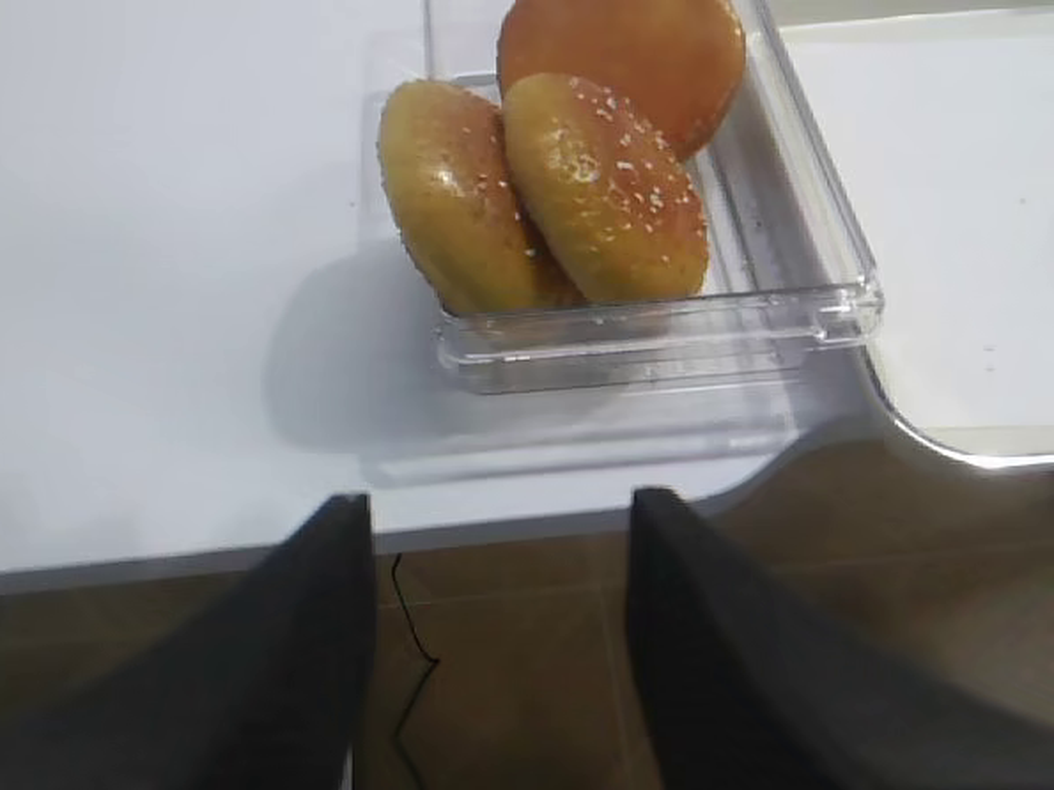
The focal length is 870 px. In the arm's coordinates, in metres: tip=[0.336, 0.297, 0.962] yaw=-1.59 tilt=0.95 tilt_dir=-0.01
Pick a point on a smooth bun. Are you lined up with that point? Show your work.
Smooth bun: at (629, 54)
Going straight down, the gripper lands at: (494, 768)
Gap right in the picture ≈ 0.056 m
Gap up in the picture ≈ 0.248 m
Picture right, in the arm's axes = (cos(yaw), sin(yaw)) = (cos(-1.59), sin(-1.59)) = (-0.019, -1.000)
Picture up, in the arm's axes = (-sin(yaw), cos(yaw)) = (1.000, -0.019)
Move = gap right * picture right + gap up * picture up = 0.056 * (-0.019, -1.000) + 0.248 * (1.000, -0.019) = (0.247, -0.061) m
New position = tip + move = (0.336, 0.297) + (0.247, -0.061) = (0.583, 0.236) m
Distance to move = sqrt(0.247^2 + (-0.061)^2) = 0.254 m
Lined up (within 0.02 m)? 0.254 >= 0.02, so no
